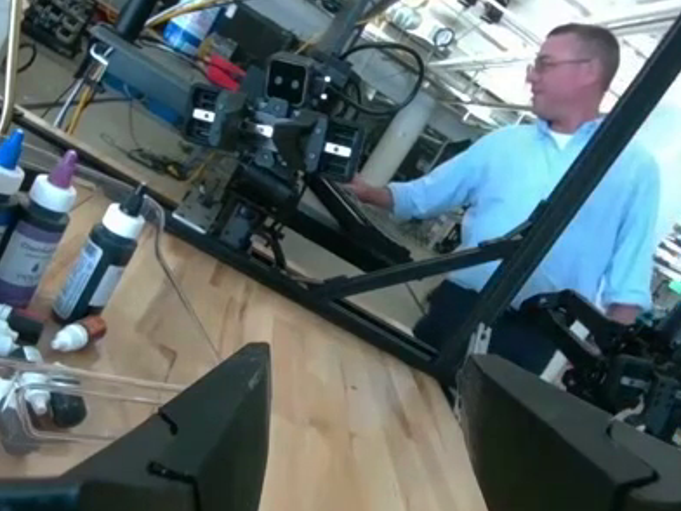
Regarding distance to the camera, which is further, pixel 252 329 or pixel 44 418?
pixel 252 329

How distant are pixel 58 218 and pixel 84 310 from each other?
72 millimetres

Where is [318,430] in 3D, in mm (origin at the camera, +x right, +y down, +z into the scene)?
(-17, 138, 439)

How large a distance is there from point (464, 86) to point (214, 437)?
4.524 m

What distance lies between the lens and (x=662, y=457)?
0.066 metres

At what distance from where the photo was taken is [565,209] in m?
0.760

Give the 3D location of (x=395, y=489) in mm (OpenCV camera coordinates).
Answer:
(41, 177, 420)

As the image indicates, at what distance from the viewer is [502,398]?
88mm

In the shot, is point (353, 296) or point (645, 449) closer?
point (645, 449)

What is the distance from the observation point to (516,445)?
8.3 centimetres

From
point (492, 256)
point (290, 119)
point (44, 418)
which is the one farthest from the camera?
point (492, 256)

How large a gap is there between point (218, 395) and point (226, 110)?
20.90 inches

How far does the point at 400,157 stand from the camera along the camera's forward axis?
3926 millimetres

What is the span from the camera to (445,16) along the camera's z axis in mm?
4280

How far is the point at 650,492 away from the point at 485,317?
74.3 cm

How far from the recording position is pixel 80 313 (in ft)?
1.323

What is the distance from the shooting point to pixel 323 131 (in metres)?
0.577

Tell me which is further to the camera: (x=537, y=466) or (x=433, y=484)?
(x=433, y=484)

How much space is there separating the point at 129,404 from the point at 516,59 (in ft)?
14.568

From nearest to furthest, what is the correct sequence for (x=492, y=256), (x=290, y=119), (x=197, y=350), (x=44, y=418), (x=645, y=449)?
1. (x=645, y=449)
2. (x=44, y=418)
3. (x=197, y=350)
4. (x=290, y=119)
5. (x=492, y=256)

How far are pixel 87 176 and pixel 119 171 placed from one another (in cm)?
7.9

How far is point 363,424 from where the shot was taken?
1.586ft

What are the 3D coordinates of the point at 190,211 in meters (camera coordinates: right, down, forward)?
(-0.194, -0.057, 0.720)
